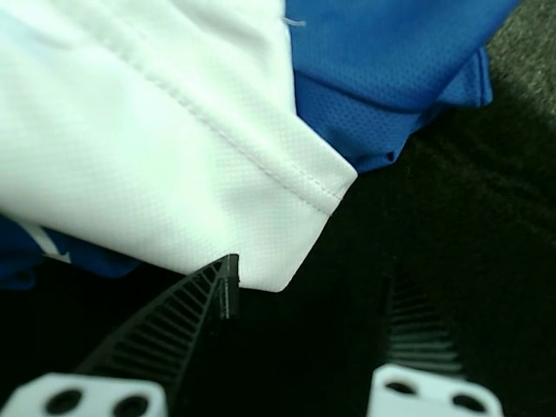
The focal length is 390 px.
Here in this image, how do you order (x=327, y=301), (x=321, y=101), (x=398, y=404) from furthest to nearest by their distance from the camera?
(x=327, y=301), (x=321, y=101), (x=398, y=404)

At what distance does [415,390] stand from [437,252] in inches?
2.87

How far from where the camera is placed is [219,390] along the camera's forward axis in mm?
153

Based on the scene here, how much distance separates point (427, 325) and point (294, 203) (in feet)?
0.160

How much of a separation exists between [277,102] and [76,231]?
0.191 ft

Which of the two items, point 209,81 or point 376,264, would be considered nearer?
point 209,81

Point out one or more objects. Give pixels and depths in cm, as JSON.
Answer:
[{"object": "white shirt", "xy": [157, 148], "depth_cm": 9.5}]

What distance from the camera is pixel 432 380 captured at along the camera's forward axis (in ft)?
0.255

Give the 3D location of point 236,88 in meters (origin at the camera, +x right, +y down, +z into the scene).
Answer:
(-0.010, -0.030, 0.098)

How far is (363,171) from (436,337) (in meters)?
0.057

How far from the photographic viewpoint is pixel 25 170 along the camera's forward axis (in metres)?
0.081

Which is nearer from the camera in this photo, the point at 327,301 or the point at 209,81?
the point at 209,81

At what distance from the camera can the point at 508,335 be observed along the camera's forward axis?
0.145 m

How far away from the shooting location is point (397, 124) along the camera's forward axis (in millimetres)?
104

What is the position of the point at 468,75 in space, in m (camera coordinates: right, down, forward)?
(0.051, -0.035, 0.105)

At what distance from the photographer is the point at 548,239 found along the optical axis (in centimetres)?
13.8

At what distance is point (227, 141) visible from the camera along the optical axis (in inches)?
4.03

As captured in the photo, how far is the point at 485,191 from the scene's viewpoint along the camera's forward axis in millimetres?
135
